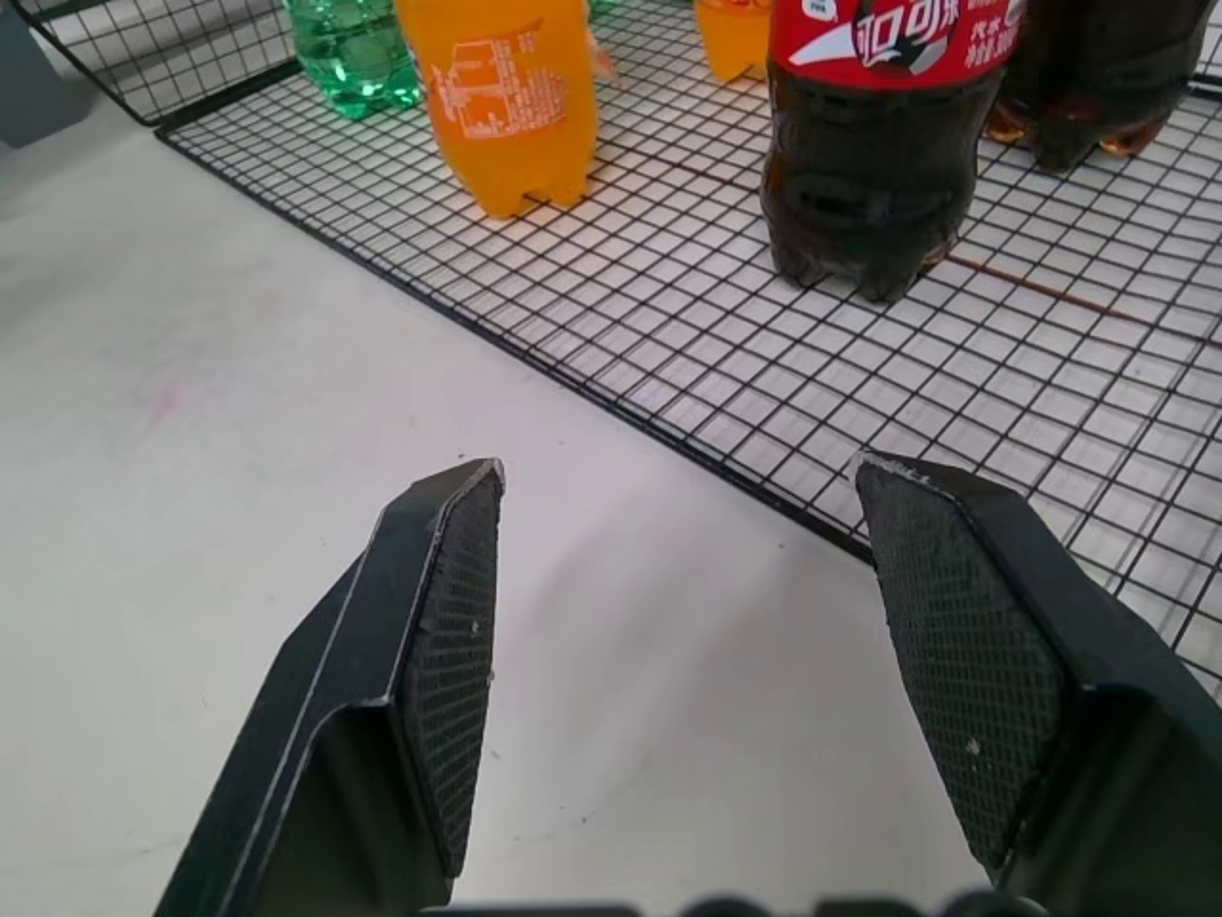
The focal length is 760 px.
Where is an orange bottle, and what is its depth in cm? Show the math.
Pixel: (506, 67)
Endpoints: (430, 111), (593, 93)
Apparent span = √((593 - 430)² + (111 - 93)²) = 164 px
Real span ≈ 5.8 cm
Distance from the camera = focal length · real span / apparent span = 760 · 5.8 / 164 = 26.9 cm
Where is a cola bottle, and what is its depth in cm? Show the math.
Pixel: (884, 85)
Endpoints: (772, 142), (974, 151)
Apparent span = √((974 - 772)² + (151 - 142)²) = 202 px
Real span ≈ 5.5 cm
Distance from the camera = focal length · real span / apparent span = 760 · 5.5 / 202 = 20.7 cm
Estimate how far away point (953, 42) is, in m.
0.181
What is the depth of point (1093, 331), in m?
0.227
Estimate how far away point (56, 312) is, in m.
0.309
